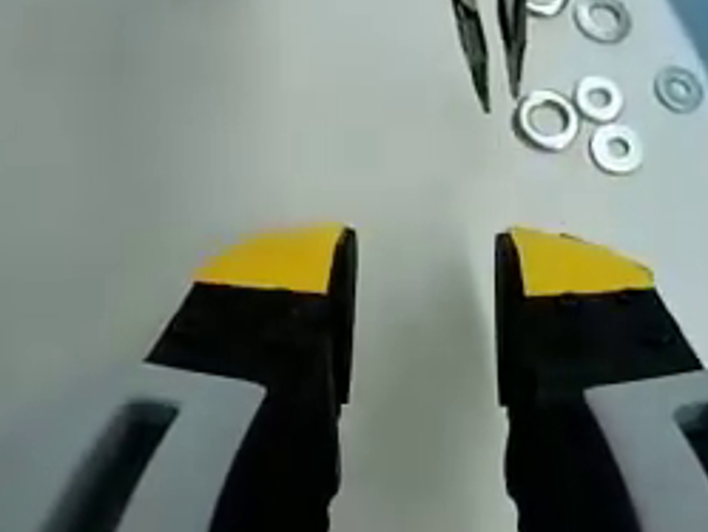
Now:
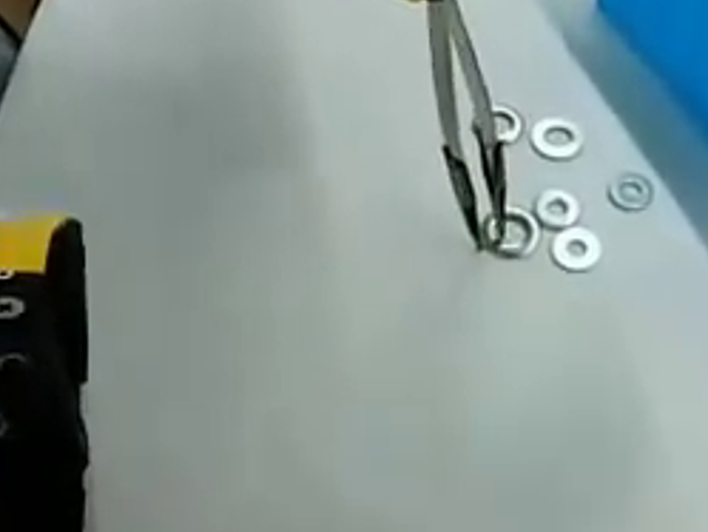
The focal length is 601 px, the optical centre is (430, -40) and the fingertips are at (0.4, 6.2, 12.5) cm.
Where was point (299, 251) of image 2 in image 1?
[294, 116]
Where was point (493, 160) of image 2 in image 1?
[513, 15]
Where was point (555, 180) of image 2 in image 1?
[599, 65]
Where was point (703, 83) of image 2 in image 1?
out of view
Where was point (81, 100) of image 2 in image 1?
out of view
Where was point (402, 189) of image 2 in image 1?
[415, 52]
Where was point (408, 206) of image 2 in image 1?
[420, 72]
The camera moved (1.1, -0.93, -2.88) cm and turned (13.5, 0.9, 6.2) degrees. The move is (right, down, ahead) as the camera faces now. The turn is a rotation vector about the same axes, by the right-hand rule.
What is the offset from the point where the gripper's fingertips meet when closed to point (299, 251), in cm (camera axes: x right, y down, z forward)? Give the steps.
Same point in image 1: (294, 116)
Lens distortion: too large to triangulate
Depth by eye ≈ 17.2 cm
Right of the camera ≈ -4.1 cm
Down from the camera ≈ 9.3 cm
From the fingertips = (right, down, depth) - fingertips = (-4.1, 9.3, 17.2) - (0.4, 6.2, 12.5) = (-4.5, 3.1, 4.7) cm
Between the fingers? no
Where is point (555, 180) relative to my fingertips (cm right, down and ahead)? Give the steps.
Same point in image 1: (599, 65)
Lens distortion: large, but it has little effect on this depth
With the camera's turn undone = (599, 65) rotated by (-13.5, -0.9, -6.2) degrees = (619, 199)
Shift in x = 619 - 555 = 64 px
Pixels from centre = 619 - 430 = 189 px
Depth = (focal length × move right - pixels from centre × move ahead) / shift = (601 × 1.1 - 189 × (-2.88)) / 64 = (661.1 - (-544.32)) / 64 = 1205.42 / 64 = 18.8 cm
Right of the camera ≈ 4.2 cm
Down from the camera ≈ 7.4 cm
From the fingertips = (right, down, depth) - fingertips = (4.2, 7.4, 18.8) - (0.4, 6.2, 12.5) = (3.8, 1.2, 6.3) cm
Between the fingers? no
